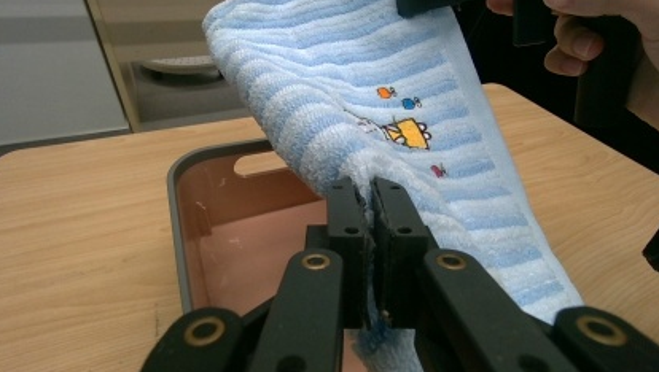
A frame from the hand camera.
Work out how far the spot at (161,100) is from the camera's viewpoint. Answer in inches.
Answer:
63.9 in
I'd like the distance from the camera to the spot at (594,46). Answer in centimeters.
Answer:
18.7 cm
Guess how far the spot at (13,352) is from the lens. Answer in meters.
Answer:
0.242 m
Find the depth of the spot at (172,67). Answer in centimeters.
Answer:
170.3 cm
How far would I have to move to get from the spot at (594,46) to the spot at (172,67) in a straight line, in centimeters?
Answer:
184.6 cm
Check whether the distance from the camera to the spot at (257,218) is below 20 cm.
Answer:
No
